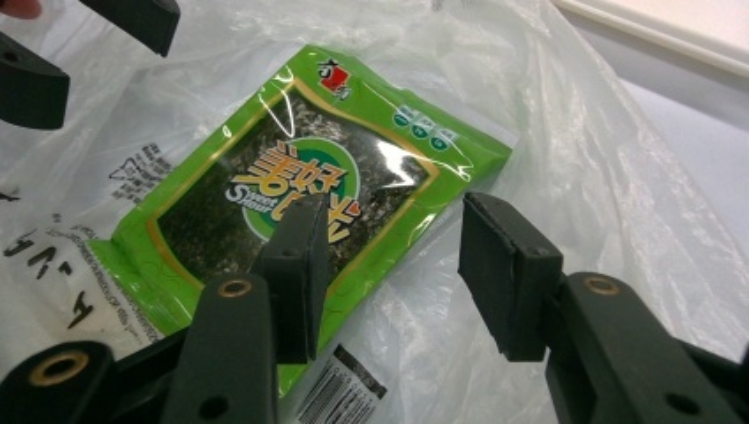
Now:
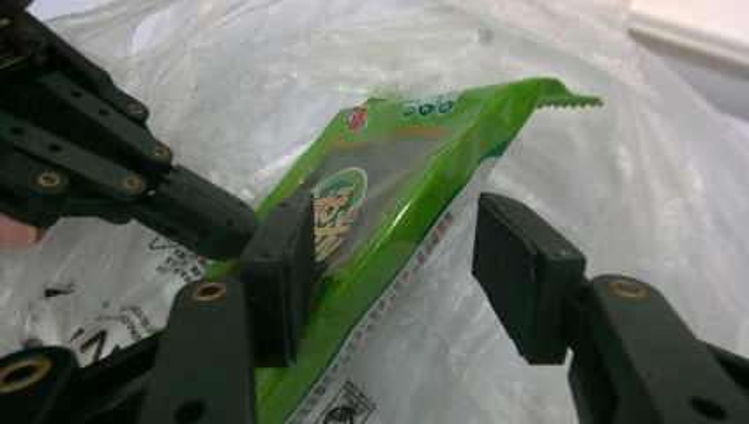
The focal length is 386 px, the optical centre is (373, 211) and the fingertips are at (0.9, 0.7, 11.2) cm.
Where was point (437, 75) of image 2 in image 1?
[393, 38]
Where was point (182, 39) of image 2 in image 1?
out of view
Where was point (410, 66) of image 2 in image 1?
[369, 26]
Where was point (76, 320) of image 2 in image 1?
[20, 228]
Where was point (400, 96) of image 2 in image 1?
[358, 53]
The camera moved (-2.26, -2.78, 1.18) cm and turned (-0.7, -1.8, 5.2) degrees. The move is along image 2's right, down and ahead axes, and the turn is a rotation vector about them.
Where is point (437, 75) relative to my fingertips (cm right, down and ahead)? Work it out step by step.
In image 1: (393, 38)
Lens distortion: small
With the camera's turn undone = (393, 38) rotated by (0.7, 1.8, -5.2) degrees = (389, 30)
Shift in x = 389 - 437 = -48 px
Pixels from centre = 389 - 373 = 16 px
Depth = (focal length × move right - pixels from centre × move ahead) / shift = (386 × (-2.26) - 16 × 1.18) / (-48) = (-872.36 - 18.88) / (-48) = -891.24 / (-48) = 18.6 cm
Right of the camera = (x - centre x) × depth / focal length = (437 - 373) × 18.6 / 386 = 3.1 cm
Down from the camera = (y - centre y) × depth / focal length = (75 - 211) × 18.6 / 386 = -6.6 cm
From the fingertips = (right, down, depth) - fingertips = (3.1, -6.6, 18.6) - (0.9, 0.7, 11.2) = (2.2, -7.3, 7.4) cm
Between the fingers? no
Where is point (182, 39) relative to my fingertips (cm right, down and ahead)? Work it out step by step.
In image 1: out of view, so can't triangulate
Estimated depth ≈ 19.5 cm
Right of the camera ≈ -9.8 cm
Down from the camera ≈ -8.8 cm
From the fingertips = (right, down, depth) - fingertips = (-9.8, -8.8, 19.5) - (0.9, 0.7, 11.2) = (-10.7, -9.5, 8.3) cm
Between the fingers? no
